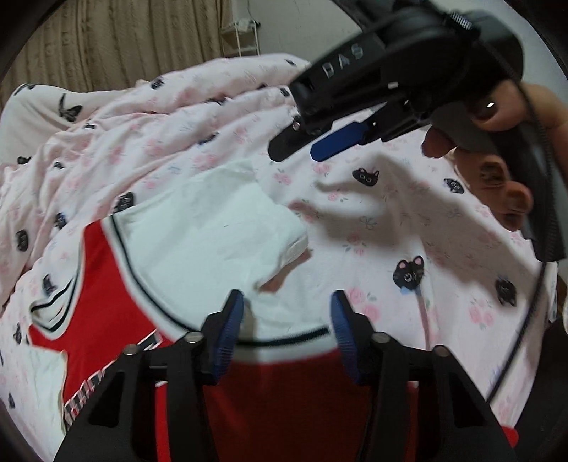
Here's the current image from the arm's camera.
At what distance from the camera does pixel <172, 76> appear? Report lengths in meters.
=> About 0.271 m from the camera.
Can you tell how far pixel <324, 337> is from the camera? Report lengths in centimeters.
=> Somewhere near 11.0 cm.
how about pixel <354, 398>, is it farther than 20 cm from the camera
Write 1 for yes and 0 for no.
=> 0
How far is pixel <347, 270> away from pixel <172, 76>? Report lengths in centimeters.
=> Somewhere around 42.0 cm.
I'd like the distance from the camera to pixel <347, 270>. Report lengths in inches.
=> It's roughly 6.0 in from the lens.
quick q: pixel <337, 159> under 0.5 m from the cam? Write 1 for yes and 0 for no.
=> 1
